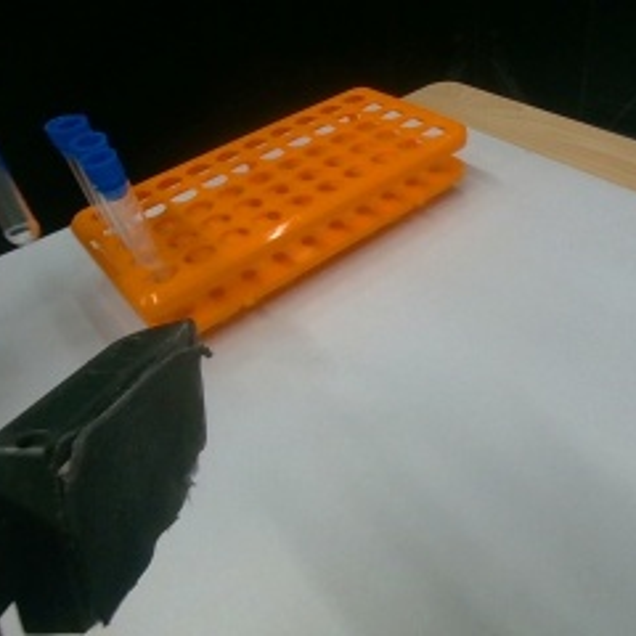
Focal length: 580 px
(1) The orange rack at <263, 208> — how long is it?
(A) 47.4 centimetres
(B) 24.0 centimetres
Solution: (B) 24.0 centimetres
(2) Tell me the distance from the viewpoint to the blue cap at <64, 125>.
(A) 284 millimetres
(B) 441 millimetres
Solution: (A) 284 millimetres
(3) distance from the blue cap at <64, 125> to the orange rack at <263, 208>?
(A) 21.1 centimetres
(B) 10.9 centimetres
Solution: (B) 10.9 centimetres
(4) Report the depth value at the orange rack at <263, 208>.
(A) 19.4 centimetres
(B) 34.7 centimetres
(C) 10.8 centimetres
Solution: (B) 34.7 centimetres
